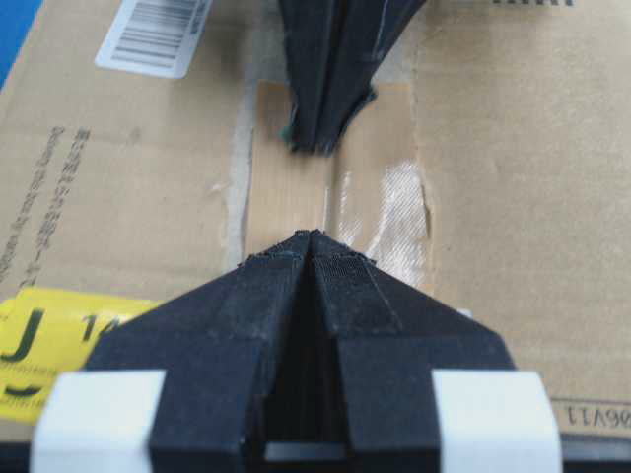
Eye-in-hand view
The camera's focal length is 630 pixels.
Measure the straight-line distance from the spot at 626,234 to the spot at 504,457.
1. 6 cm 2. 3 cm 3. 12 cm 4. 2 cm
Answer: 3
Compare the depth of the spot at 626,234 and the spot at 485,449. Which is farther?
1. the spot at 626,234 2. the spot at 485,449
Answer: 1
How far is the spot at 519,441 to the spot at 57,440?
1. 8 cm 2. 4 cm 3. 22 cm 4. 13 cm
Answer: 2
